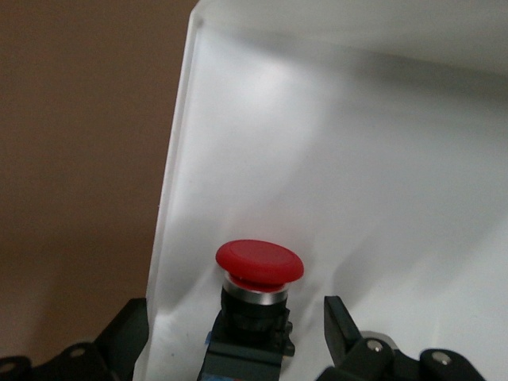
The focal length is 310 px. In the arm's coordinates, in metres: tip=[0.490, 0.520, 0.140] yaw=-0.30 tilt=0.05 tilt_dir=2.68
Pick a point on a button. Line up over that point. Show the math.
Button: at (255, 298)
Spot straight below the gripper: (244, 264)
Error right in the image ~ 0.009 m
Error up in the image ~ -0.025 m
Image right, in the arm's axes = (cos(yaw), sin(yaw)) = (cos(-0.30), sin(-0.30)) = (0.955, -0.296)
Image up, in the arm's axes = (-sin(yaw), cos(yaw)) = (0.296, 0.955)
Move = error right * image right + error up * image up = 0.009 * (0.955, -0.296) + (-0.025) * (0.296, 0.955) = (0.001, -0.027) m
Target = tip + move = (0.490, 0.520) + (0.001, -0.027) = (0.491, 0.493) m
Distance to move = sqrt(0.001**2 + (-0.027)**2) = 0.027 m
Already lined up (within 0.02 m)? 0.027 >= 0.02, so no
